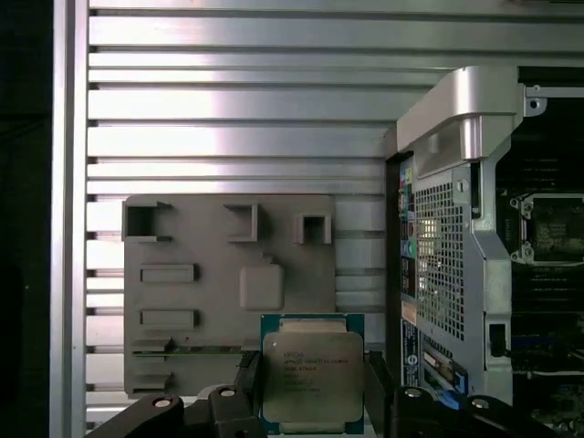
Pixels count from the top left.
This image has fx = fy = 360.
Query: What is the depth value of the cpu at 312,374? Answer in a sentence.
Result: I'd say 15.1 centimeters.
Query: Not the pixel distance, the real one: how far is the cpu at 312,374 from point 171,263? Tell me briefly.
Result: Just about 26.0 centimeters.
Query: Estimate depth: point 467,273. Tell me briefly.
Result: Depth: 23.7 centimeters.
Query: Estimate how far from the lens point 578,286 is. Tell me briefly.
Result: About 36.9 centimeters from the camera.
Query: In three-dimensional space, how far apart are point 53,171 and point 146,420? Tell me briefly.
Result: Looks like 37.2 centimeters.
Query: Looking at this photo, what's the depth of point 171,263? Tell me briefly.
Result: Approximately 37.3 centimeters.
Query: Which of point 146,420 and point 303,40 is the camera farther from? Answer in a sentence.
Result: Point 303,40 is farther.
